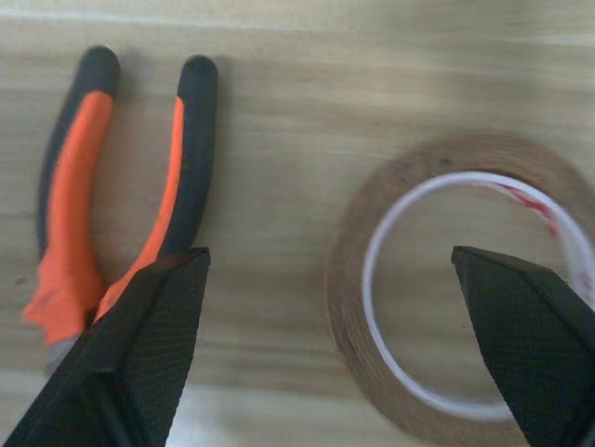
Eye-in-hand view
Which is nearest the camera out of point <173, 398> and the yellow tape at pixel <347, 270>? Point <173, 398>.
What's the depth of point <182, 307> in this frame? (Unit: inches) 3 in.
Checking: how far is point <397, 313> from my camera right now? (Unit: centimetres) 12 cm.
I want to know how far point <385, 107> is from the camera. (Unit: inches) 6 in.
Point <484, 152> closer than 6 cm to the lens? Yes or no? No.
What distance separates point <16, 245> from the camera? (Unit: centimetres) 13 cm.
